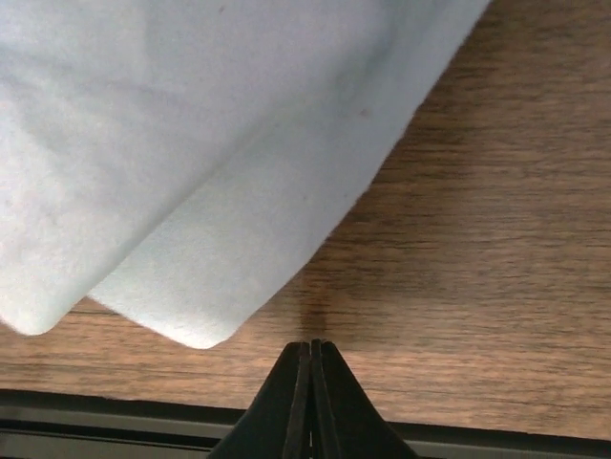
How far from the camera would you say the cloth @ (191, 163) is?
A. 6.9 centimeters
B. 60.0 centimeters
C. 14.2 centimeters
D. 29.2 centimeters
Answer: A. 6.9 centimeters
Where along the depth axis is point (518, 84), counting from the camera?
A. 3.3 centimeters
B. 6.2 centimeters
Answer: B. 6.2 centimeters
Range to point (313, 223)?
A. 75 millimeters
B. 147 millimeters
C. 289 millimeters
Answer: A. 75 millimeters
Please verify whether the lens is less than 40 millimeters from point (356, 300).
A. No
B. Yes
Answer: A. No
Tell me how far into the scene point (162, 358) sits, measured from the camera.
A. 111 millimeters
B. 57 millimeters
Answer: A. 111 millimeters
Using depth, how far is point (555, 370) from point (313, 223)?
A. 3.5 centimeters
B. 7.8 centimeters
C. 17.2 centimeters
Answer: B. 7.8 centimeters
